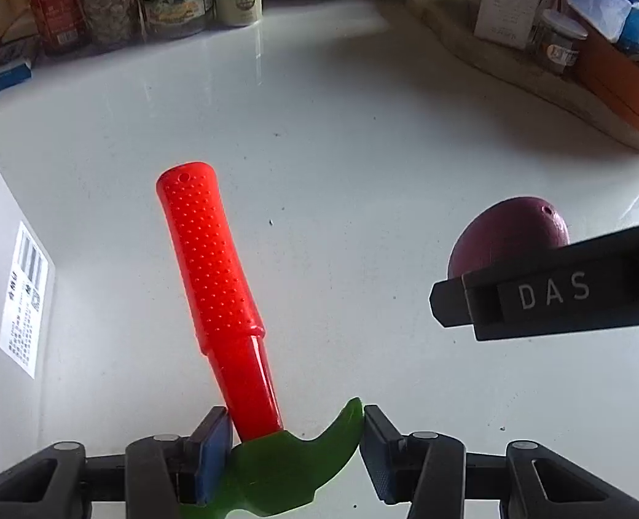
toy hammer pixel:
(240, 341)
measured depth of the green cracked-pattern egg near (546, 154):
no green cracked-pattern egg visible
